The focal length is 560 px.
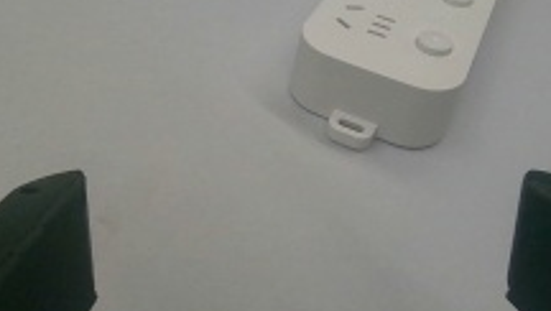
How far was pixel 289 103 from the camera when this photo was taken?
0.239 m

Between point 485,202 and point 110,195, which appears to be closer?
point 110,195

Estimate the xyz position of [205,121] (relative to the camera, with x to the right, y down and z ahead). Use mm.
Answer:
(-29, -14, 226)

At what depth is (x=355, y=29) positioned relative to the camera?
0.747 ft

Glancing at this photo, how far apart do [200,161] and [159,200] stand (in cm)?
2.4

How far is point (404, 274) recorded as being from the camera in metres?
0.188

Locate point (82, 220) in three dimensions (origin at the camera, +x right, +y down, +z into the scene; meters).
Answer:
(-0.031, 0.011, 0.088)

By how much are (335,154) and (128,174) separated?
8.1 centimetres

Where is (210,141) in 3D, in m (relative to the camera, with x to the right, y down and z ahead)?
(-0.026, -0.005, 0.219)

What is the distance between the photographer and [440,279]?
18.9 cm

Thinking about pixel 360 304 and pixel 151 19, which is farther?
pixel 151 19

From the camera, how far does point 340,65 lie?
21.4cm

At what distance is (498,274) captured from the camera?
19.4cm

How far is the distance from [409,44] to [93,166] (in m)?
0.132

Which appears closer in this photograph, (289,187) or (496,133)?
(289,187)

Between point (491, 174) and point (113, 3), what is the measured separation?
0.192 metres

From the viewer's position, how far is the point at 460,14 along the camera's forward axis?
245 millimetres

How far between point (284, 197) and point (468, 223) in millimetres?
68

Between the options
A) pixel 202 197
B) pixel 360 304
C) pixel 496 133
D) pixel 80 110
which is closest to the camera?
pixel 360 304

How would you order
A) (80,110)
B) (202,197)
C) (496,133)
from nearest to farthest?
1. (202,197)
2. (80,110)
3. (496,133)

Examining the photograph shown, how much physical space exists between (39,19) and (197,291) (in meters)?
0.163

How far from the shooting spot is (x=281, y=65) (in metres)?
0.257

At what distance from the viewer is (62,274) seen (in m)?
0.080
